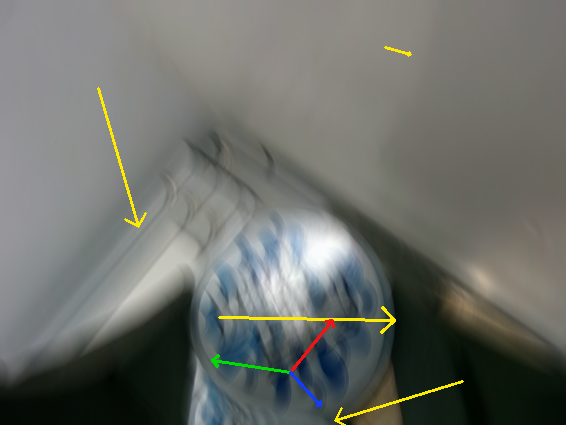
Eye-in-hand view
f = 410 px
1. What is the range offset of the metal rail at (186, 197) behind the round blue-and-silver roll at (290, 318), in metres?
0.255 m
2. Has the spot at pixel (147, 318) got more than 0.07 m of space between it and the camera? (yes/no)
Yes
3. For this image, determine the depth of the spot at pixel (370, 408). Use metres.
0.259 m
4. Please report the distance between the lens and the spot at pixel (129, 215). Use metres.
0.387 m
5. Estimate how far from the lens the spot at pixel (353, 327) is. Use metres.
0.114 m
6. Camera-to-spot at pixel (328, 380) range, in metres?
0.112 m
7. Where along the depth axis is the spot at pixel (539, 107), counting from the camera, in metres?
0.104 m
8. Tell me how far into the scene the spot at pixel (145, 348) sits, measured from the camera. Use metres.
0.089 m
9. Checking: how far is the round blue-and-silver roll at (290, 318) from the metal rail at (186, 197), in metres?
0.273 m
